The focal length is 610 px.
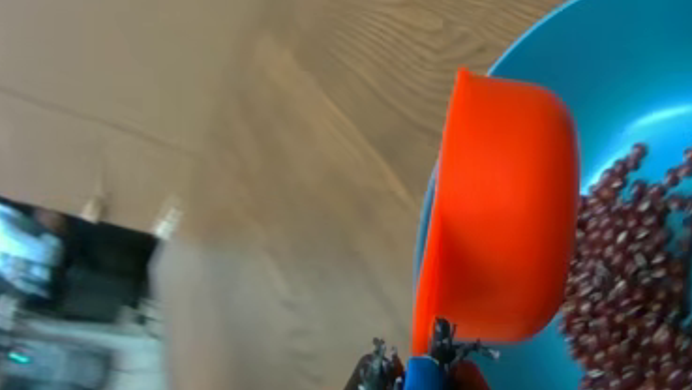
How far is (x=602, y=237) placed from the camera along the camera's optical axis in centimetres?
24.1

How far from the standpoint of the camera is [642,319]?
0.215 meters

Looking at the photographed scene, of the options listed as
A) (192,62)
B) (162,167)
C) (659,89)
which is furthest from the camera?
(162,167)

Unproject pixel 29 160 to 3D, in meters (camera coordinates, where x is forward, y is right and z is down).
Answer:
(0.934, -0.442, -0.051)

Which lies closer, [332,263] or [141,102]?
[332,263]

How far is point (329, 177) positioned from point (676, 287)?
0.395 metres

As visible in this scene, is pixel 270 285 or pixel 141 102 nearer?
pixel 270 285

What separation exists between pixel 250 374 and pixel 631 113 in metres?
0.468

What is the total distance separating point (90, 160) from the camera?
95.9 centimetres

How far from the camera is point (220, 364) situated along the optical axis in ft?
2.216

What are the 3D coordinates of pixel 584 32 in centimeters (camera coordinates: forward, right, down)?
(21.5, 8.9, -6.1)

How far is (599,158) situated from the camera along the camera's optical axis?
25.3cm

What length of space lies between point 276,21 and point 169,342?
449 mm

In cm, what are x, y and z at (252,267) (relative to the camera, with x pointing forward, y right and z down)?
(67.6, -9.6, 7.6)

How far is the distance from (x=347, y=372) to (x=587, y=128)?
0.932ft

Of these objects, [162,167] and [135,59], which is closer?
[135,59]

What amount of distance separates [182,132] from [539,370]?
82.0 cm

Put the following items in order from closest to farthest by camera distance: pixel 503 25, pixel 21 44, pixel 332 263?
pixel 503 25
pixel 332 263
pixel 21 44

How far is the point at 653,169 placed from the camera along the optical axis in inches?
9.07

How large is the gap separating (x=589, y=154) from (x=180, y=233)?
2.536 ft

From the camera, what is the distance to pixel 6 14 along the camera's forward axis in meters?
0.819

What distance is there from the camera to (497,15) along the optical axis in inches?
16.58

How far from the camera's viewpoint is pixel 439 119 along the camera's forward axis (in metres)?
0.449
